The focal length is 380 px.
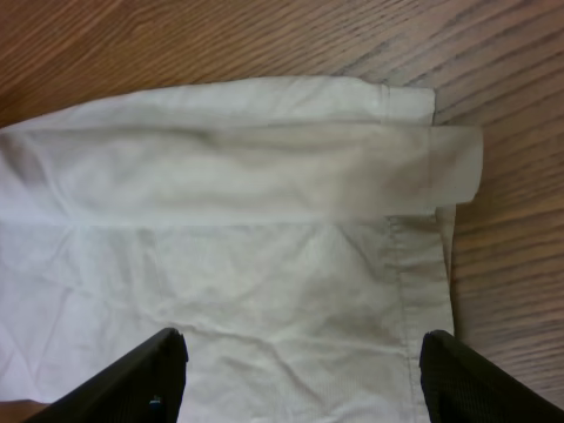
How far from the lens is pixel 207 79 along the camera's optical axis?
26.1 centimetres

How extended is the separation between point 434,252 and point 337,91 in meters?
0.116

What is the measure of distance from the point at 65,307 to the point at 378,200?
11.26 inches

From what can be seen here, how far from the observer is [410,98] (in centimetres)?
22.1

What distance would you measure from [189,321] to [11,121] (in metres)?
0.222

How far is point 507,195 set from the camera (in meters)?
0.215

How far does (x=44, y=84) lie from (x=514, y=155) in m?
0.340

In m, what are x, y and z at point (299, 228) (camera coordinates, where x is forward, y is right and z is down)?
(0.262, 0.012, 0.012)

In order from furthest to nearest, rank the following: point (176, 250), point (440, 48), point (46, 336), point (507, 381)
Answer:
point (46, 336)
point (176, 250)
point (440, 48)
point (507, 381)

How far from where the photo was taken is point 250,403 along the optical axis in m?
0.293

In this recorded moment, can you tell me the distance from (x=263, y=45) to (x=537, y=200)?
19.0 centimetres

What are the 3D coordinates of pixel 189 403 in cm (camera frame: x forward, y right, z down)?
(31.0, -7.4, 15.5)

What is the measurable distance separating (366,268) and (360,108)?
0.340 feet

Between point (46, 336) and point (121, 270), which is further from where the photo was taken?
point (46, 336)

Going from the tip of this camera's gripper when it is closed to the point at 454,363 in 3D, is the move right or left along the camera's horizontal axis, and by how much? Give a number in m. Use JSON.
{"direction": "right", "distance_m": 0.029}

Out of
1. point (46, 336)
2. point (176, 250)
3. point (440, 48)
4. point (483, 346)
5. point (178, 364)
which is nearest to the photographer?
point (178, 364)

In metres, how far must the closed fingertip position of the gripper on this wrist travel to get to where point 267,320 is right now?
0.195

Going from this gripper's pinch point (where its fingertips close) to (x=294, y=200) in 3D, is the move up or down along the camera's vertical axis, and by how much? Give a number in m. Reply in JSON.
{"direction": "up", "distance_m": 0.042}

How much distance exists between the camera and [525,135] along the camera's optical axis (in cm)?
20.6

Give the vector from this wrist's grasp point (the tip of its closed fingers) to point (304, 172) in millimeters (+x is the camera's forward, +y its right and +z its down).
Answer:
(155, 10, -60)

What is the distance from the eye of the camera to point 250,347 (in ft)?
0.954

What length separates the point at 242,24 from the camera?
246mm

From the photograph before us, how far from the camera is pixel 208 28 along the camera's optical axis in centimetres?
25.4

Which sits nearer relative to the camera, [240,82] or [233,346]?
[240,82]

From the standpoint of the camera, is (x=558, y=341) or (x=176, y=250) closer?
(x=558, y=341)

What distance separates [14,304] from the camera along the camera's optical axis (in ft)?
1.181

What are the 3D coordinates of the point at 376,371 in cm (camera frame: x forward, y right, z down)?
(26.3, 6.6, 11.2)
